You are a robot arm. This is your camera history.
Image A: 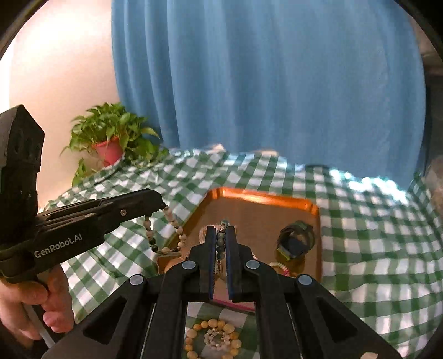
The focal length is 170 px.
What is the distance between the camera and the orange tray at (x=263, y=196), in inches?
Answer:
14.8 inches
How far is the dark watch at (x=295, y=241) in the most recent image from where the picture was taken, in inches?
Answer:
9.9 inches
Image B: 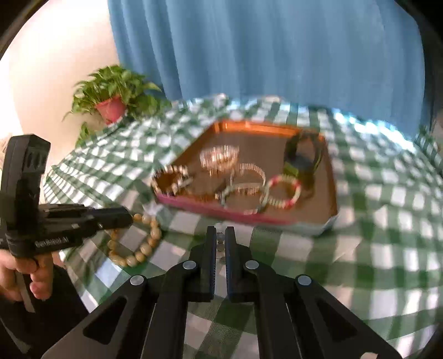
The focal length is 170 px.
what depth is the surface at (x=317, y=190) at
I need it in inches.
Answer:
7.9 inches
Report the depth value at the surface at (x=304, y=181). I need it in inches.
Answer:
8.6 inches
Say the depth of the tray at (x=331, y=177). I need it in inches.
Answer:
7.8 inches
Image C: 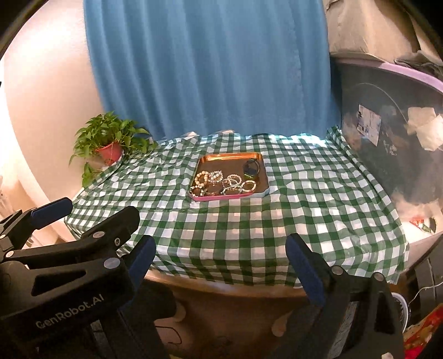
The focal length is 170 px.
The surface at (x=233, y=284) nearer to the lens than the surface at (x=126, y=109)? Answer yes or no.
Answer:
yes
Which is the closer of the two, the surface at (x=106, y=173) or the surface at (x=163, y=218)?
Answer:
the surface at (x=163, y=218)
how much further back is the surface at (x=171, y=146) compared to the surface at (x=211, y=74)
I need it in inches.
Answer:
6.1 inches
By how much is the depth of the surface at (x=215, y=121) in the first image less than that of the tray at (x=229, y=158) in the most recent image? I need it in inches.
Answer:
3.7 inches
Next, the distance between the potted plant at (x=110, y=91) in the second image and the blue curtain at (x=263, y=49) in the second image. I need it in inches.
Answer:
20.5 inches
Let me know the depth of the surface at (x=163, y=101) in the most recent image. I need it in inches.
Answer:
29.3 inches
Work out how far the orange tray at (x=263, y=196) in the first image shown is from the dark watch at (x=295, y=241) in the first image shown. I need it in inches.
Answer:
5.7 inches
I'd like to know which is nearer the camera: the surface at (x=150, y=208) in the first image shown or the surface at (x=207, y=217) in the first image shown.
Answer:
the surface at (x=150, y=208) in the first image shown
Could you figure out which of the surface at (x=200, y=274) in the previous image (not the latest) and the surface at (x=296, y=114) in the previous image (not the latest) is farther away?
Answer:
the surface at (x=296, y=114) in the previous image (not the latest)
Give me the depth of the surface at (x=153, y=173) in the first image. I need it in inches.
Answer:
20.1 inches
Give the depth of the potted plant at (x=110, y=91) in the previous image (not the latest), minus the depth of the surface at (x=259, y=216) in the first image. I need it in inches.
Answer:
3.1 inches
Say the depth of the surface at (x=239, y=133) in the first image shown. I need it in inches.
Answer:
21.1 inches
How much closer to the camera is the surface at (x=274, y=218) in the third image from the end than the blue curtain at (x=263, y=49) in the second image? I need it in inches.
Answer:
2.7 inches
